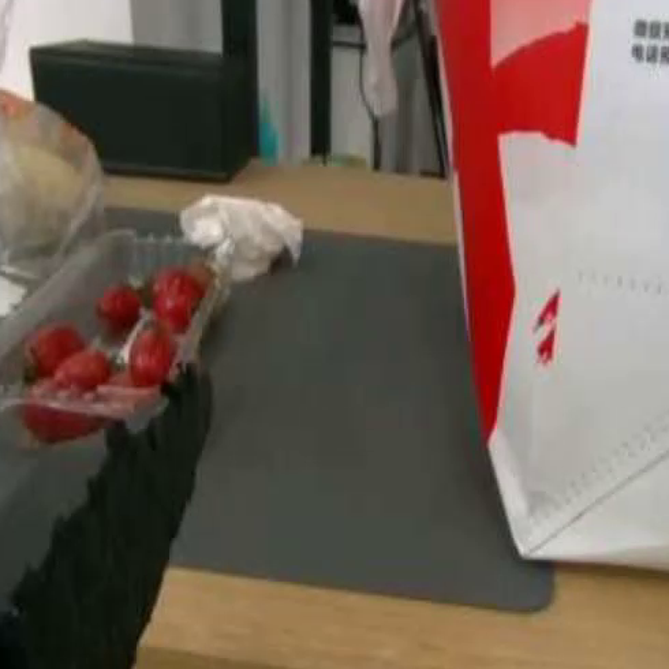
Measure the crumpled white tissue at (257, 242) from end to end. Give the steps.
Real size ≈ 9.0 cm
Edges: (182, 234), (300, 247)
Apparent size = sqrt((300 - 182)^2 + (247 - 234)^2) = 119 px
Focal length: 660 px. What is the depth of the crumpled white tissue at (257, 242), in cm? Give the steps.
Distance from the camera = focal length * real size / apparent size = 660 * 9.0 / 119 = 49.9 cm
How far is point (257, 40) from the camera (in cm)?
97.5
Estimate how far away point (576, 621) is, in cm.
26.8
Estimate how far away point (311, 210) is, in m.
0.67
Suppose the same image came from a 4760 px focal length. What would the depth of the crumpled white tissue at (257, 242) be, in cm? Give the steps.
Distance from the camera = focal length * real size / apparent size = 4760 * 9.0 / 119 = 360.0 cm
